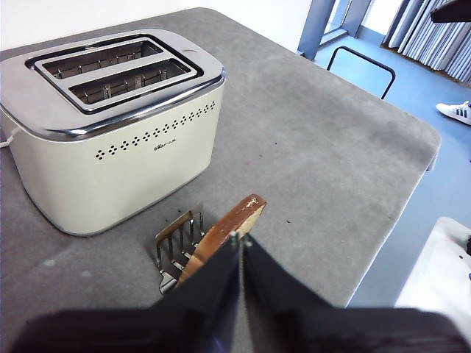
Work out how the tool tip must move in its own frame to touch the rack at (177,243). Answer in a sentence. In the end effector's frame, the offset from the fingertips to the rack at (177,243) is 8.5 cm to the left, 16.9 cm down and 27.3 cm forward.
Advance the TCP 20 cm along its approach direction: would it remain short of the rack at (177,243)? yep
